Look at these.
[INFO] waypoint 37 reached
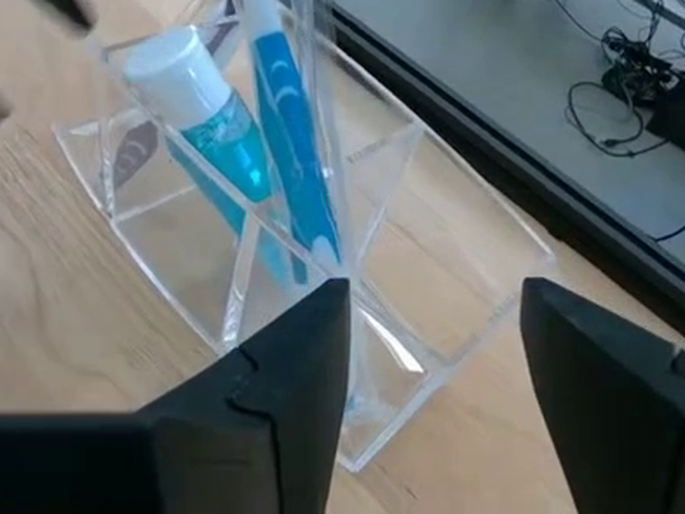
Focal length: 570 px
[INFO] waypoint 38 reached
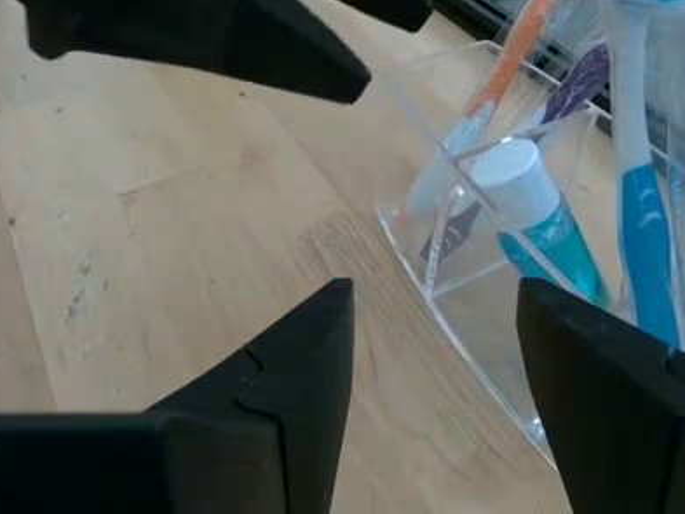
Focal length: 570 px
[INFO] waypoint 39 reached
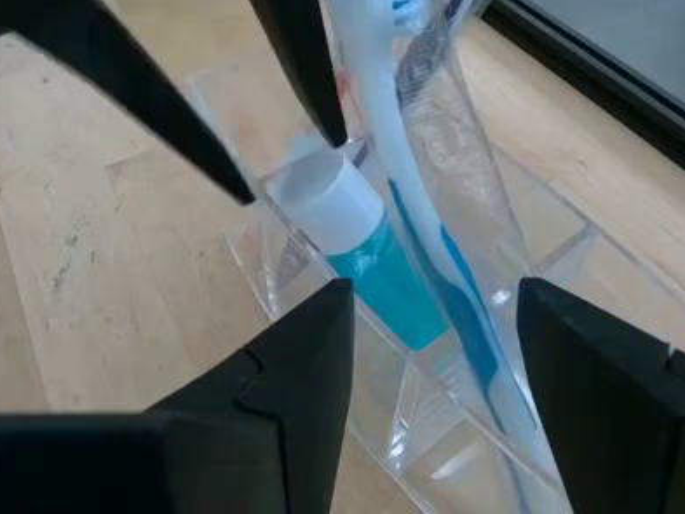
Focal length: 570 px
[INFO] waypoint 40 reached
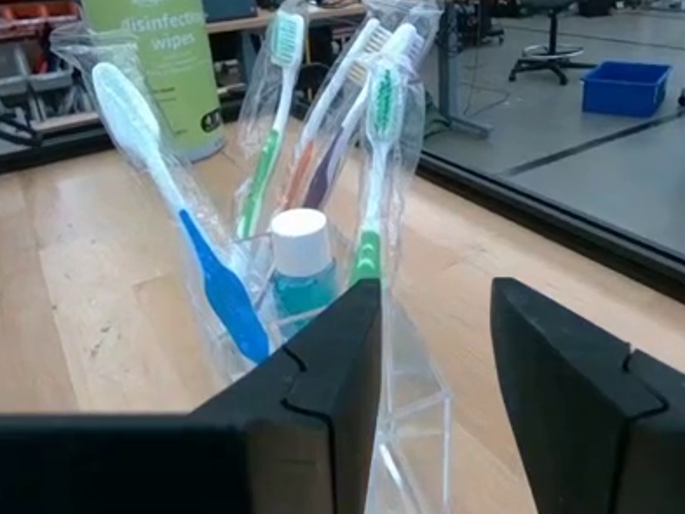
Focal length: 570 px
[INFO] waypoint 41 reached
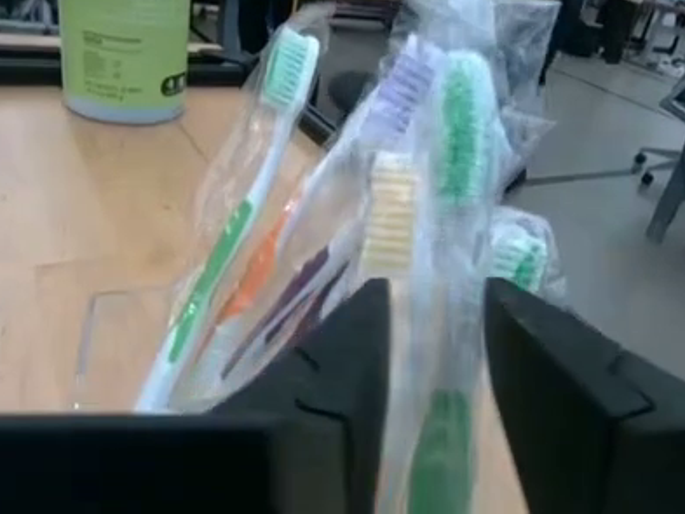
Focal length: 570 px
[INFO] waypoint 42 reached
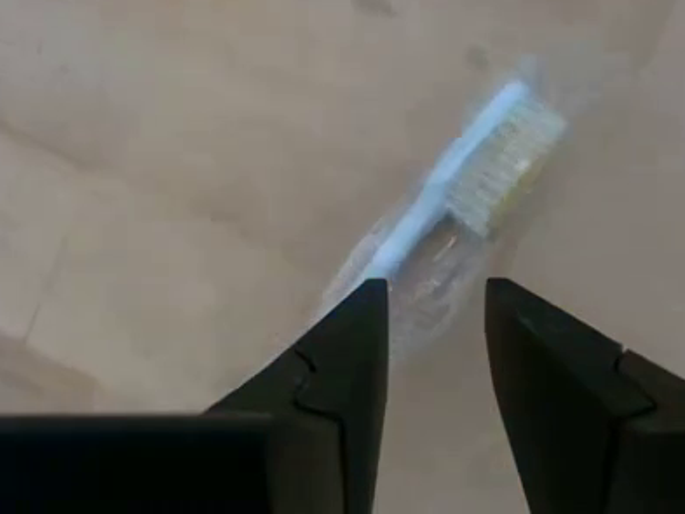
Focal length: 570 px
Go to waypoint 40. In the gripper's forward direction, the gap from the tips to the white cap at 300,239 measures 4.0 in.
